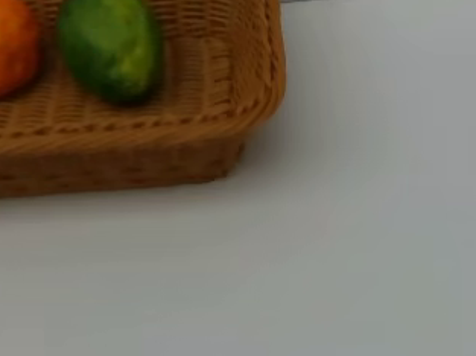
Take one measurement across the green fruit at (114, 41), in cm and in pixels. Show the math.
Physical size: about 6.2 cm
Edge pixels: (63, 54), (160, 30)
Apparent size = sqrt((160 - 63)^2 + (54 - 30)^2) = 100 px
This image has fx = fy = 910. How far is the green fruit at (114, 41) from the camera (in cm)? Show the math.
Distance from the camera = focal length * physical size / apparent size = 910 * 6.2 / 100 = 56.4 cm
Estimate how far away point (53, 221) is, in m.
0.527
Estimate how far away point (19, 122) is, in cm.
59.2
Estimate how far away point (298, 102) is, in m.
0.585
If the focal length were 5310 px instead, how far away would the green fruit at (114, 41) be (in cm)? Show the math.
Distance from the camera = focal length * physical size / apparent size = 5310 * 6.2 / 100 = 329.2 cm
